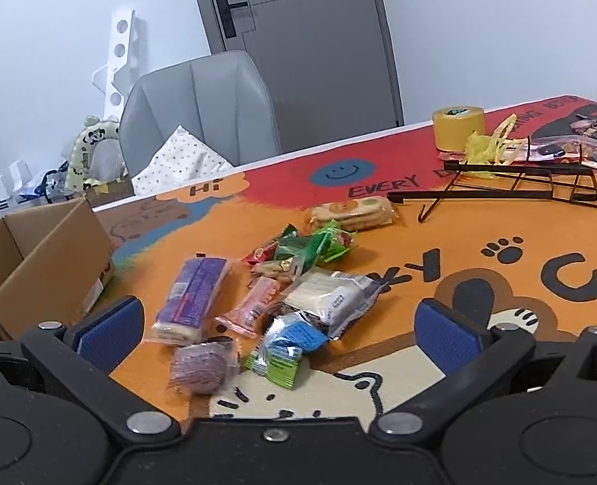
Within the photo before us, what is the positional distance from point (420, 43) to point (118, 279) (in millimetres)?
1583

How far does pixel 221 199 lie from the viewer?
622 mm

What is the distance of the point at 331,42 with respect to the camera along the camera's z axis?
6.365 feet

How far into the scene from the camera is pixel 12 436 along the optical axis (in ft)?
0.156

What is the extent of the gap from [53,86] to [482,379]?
7.667ft

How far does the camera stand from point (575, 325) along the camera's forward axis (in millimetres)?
275

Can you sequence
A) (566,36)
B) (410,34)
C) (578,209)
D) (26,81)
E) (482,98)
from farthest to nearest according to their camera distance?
1. (26,81)
2. (410,34)
3. (482,98)
4. (566,36)
5. (578,209)

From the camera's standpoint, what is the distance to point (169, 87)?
1.180 metres

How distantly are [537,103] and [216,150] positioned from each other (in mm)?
883

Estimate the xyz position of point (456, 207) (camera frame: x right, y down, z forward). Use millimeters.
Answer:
(178, -36, 458)

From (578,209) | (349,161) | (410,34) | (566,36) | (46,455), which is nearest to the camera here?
(46,455)

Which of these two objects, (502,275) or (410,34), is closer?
(502,275)

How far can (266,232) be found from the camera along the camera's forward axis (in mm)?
504

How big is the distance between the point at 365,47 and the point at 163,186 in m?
1.359

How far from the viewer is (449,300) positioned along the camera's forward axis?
1.115ft

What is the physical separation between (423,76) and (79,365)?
1.852 metres

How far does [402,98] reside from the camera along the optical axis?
2.078 meters

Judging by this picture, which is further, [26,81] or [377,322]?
[26,81]

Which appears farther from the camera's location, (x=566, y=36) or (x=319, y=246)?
(x=566, y=36)

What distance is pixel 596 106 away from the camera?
63.4cm

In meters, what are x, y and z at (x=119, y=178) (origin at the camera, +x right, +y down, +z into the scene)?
(-0.825, -0.283, 1.843)

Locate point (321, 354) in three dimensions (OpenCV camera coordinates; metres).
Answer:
(0.018, 0.086, 0.322)

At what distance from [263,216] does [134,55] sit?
1.701 metres
